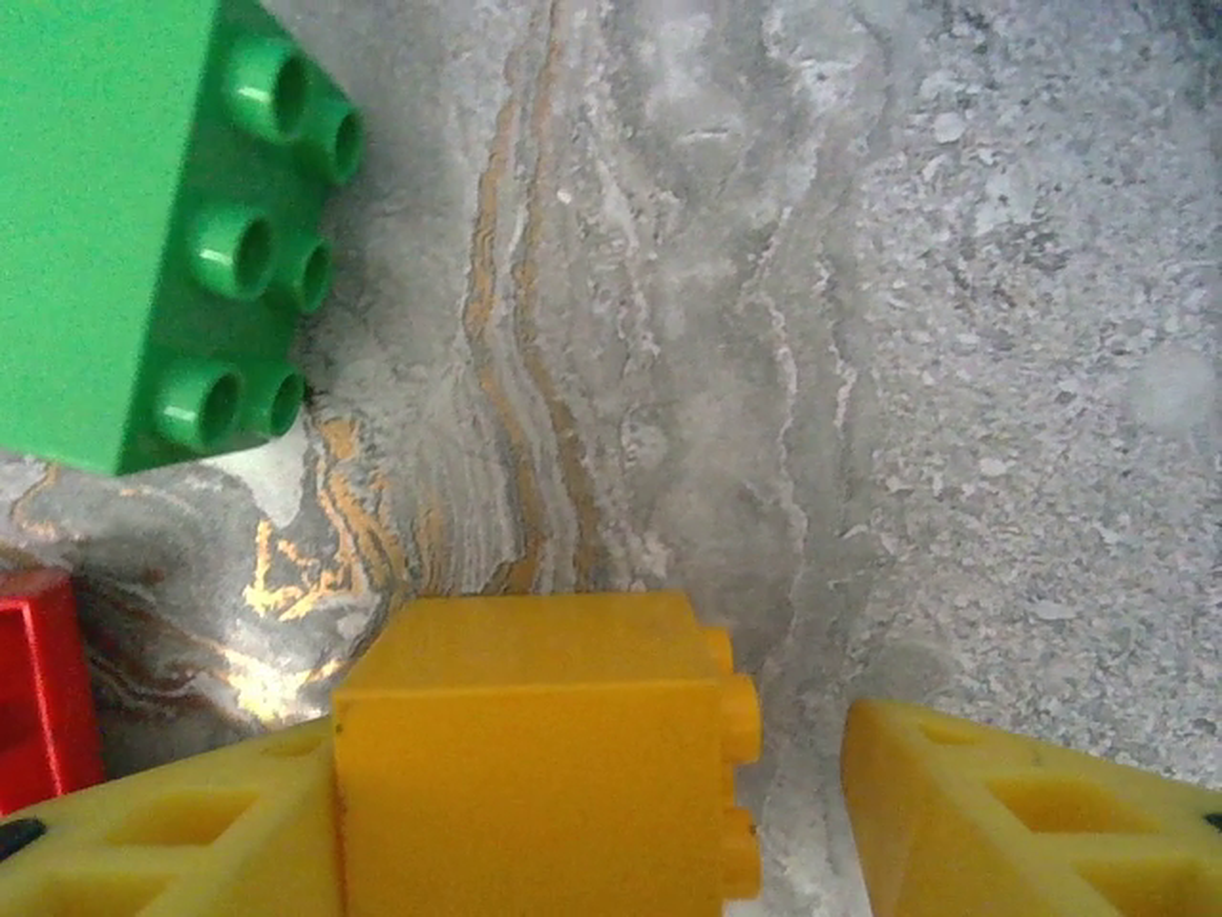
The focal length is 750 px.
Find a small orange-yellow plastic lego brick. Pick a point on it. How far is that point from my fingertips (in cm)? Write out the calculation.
Where the fingertips would meet: pixel (622, 741), depth ≈ 9.3 cm
Small orange-yellow plastic lego brick: pixel (541, 749), depth ≈ 7.2 cm
Forward = object depth - fingertip depth = 7.2 - 9.3 = -2.1 cm
Right of the fingertips ≈ -0.8 cm
Down from the fingertips ≈ -0.7 cm
Total distance = √(forward² + right² + down²) = √((-2.1)² + (-0.8)² + (-0.7)²) = 2.4 cm
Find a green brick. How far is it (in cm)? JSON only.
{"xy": [176, 142], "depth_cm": 6.6}
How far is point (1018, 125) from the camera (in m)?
0.10
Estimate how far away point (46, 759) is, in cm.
8.6
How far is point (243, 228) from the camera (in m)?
0.07
